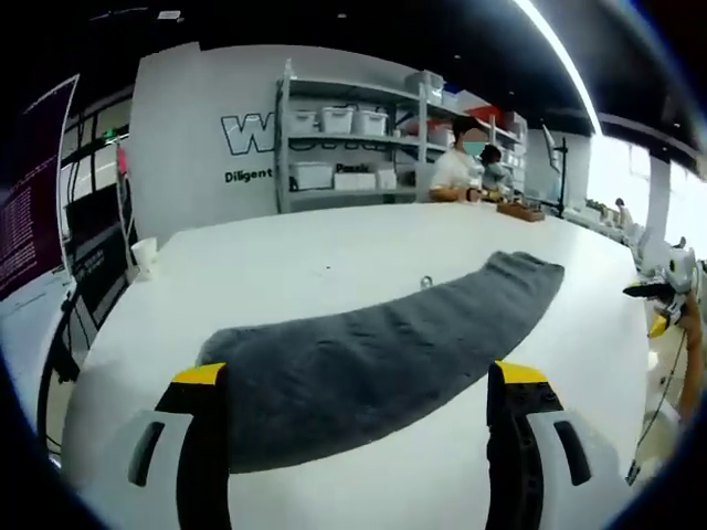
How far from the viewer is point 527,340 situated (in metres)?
0.25

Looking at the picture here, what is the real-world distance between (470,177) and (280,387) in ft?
5.32

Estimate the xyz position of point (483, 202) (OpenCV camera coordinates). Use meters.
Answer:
(0.909, -0.455, 1.493)

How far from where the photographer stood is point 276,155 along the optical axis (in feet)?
7.42

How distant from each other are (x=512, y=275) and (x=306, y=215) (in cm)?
74.3

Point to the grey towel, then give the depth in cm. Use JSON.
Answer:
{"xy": [387, 353], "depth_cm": 23.4}

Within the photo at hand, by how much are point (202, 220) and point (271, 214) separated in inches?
31.48

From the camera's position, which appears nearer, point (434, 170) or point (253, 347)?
point (253, 347)

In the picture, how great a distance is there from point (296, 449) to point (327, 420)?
3.8 centimetres

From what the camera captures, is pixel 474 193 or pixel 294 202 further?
pixel 294 202

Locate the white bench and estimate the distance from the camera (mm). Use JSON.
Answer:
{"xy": [320, 261], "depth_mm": 486}

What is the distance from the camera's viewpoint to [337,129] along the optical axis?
1.90m

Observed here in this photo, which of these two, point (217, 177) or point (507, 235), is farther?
point (217, 177)

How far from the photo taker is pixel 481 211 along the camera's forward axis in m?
1.14

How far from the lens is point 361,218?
85.5 cm

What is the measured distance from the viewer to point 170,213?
182.4cm

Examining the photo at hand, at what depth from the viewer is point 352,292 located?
374mm

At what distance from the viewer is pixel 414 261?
495mm

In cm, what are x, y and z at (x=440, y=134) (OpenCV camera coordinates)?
(107.6, -172.3, 260.6)
